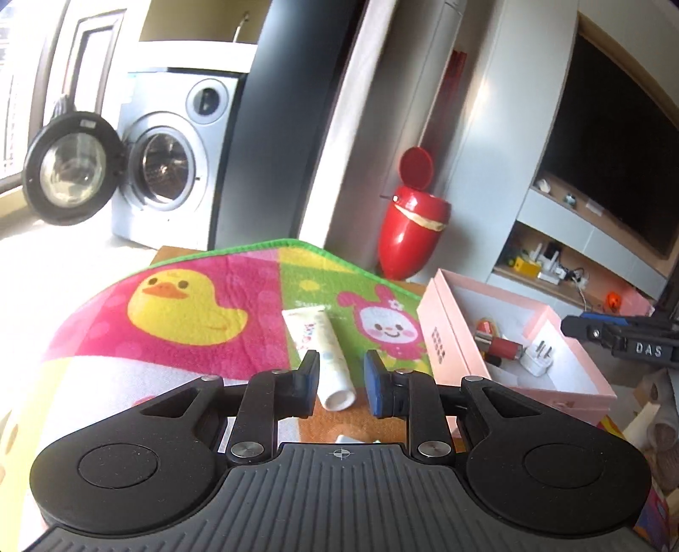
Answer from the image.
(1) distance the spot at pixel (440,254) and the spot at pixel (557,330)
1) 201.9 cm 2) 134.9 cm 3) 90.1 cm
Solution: 2
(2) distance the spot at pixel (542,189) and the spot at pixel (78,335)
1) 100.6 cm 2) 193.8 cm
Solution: 2
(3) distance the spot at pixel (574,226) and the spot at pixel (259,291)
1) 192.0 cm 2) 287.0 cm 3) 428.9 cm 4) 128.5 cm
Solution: 1
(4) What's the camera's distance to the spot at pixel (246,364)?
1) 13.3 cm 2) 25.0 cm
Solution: 2
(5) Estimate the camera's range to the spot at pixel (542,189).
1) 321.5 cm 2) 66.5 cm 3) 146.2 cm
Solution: 3
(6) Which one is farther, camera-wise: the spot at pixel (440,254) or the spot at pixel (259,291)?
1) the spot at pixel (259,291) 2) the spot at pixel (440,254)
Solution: 2
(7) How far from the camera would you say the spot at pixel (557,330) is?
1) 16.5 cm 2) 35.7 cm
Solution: 2
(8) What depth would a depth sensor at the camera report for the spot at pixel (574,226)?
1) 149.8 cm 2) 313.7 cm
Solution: 1
